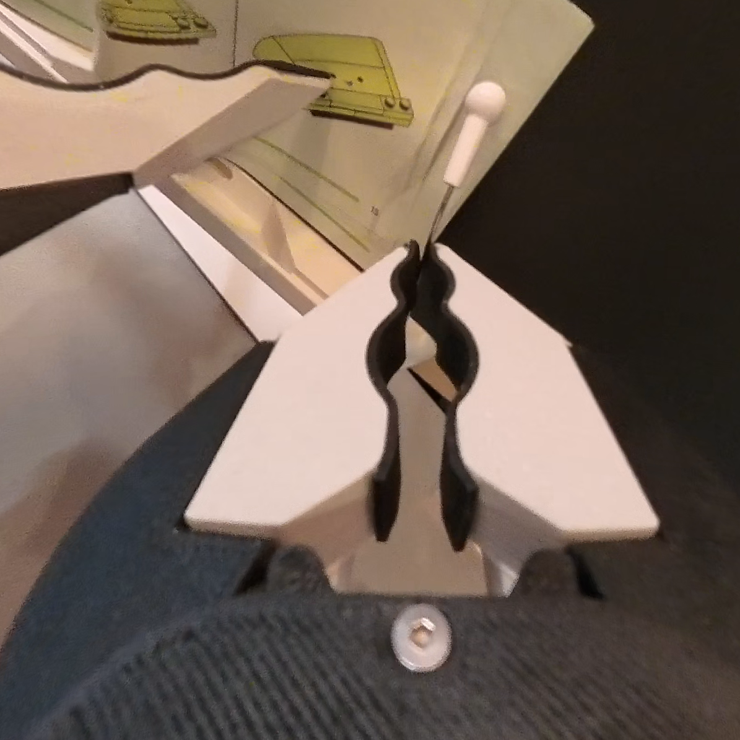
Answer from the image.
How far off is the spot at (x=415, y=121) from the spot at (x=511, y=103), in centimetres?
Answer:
approx. 2.8cm
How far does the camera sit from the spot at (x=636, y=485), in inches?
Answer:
approx. 2.7in
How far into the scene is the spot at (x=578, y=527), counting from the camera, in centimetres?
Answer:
approx. 6.5cm
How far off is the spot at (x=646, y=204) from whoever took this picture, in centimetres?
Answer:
approx. 10.8cm
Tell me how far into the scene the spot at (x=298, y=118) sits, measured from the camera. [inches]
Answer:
approx. 5.7in
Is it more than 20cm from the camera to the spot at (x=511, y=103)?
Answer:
nope
